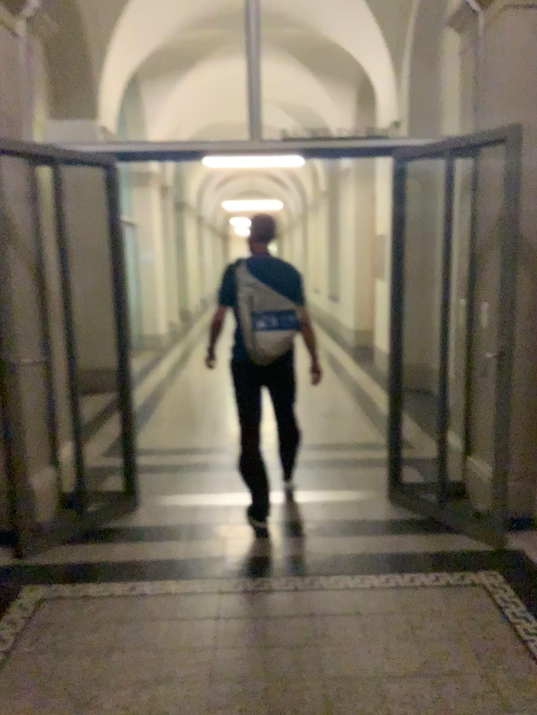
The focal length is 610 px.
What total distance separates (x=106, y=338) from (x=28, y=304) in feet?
3.67

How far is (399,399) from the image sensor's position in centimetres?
381

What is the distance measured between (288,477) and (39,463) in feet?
4.69

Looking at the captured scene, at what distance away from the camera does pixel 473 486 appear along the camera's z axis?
11.4 feet

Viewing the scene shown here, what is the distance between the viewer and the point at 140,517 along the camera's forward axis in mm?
3607

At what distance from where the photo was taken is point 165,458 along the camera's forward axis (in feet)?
15.0

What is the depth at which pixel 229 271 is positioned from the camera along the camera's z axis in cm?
355

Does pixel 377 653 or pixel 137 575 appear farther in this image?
pixel 137 575

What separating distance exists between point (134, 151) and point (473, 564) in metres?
2.94

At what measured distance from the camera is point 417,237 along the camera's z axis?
3.63 m

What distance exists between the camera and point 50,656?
7.77ft

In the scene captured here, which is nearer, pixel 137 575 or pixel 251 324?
pixel 137 575

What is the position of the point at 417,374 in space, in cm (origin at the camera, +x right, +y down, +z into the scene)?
(92, 15, 375)

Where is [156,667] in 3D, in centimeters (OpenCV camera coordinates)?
(-42, 120, 229)

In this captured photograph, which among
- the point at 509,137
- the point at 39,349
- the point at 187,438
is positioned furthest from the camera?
the point at 187,438

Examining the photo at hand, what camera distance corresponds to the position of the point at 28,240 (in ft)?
10.5

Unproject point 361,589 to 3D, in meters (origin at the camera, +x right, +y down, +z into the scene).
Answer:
(0.43, 1.10, 2.78)

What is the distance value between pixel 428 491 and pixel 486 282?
50.9 inches

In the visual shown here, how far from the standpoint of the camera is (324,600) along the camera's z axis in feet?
8.84

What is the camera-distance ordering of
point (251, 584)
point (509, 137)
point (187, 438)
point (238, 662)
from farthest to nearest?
point (187, 438), point (509, 137), point (251, 584), point (238, 662)

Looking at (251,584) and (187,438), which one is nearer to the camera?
(251,584)

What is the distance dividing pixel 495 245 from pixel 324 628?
2178mm

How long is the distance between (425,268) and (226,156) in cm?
137
